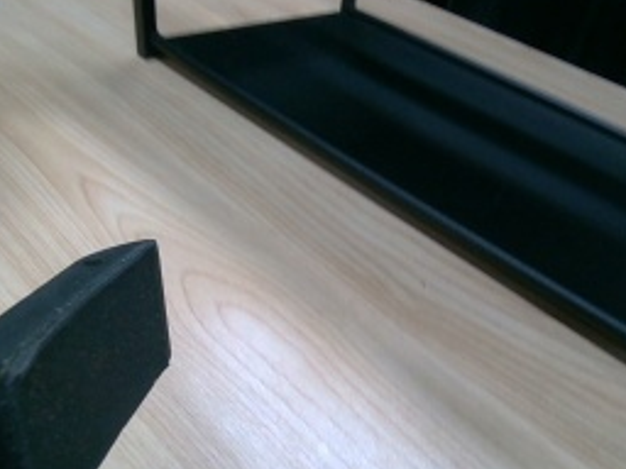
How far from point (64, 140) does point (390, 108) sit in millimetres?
226

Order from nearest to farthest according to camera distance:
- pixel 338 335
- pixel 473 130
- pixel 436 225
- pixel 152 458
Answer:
pixel 152 458
pixel 338 335
pixel 436 225
pixel 473 130

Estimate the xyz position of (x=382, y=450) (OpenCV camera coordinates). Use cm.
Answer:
(2.7, 8.3, 20.3)

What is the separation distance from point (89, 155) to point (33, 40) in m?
0.179

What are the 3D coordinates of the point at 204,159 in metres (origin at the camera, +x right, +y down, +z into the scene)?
(-0.067, -0.047, 0.343)

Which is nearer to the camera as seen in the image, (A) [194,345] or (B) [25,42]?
(A) [194,345]

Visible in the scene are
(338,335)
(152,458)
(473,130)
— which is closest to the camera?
(152,458)

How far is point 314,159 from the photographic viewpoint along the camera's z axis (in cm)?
36.1

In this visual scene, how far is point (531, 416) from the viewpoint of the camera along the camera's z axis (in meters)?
0.222

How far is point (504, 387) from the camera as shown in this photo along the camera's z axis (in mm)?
233

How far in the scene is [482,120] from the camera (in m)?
0.417

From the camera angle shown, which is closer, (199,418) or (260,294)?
(199,418)

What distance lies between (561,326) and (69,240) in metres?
0.251

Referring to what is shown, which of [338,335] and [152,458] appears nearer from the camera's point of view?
[152,458]

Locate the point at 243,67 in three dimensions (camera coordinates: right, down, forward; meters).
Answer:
(-0.054, -0.134, 0.431)

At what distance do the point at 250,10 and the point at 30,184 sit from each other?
14.31 inches

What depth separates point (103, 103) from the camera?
38.2 cm

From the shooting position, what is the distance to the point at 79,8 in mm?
512

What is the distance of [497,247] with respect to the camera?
0.291 meters

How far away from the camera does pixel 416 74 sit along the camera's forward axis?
47.3 centimetres

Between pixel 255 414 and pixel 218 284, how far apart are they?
0.236 feet

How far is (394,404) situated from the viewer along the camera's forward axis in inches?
8.66

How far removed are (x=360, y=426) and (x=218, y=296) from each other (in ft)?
0.293
